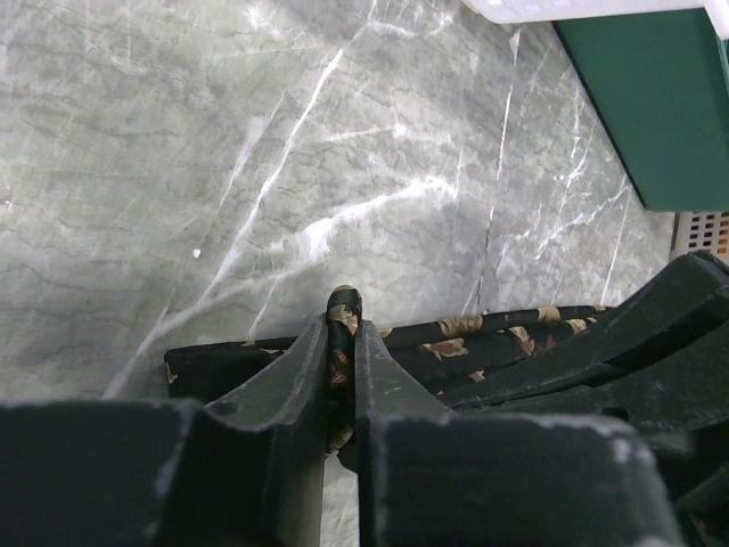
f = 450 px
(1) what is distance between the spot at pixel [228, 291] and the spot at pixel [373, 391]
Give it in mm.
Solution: roughly 78 millimetres
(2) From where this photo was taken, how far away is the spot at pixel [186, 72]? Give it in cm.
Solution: roughly 13.5 centimetres
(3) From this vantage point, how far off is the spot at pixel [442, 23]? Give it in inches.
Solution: roughly 8.6 inches
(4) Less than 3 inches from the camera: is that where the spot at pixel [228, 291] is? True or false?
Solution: false
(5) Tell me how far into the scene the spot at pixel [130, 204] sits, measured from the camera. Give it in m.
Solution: roughly 0.126 metres
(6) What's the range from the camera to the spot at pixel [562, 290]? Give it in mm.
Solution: roughly 314 millimetres
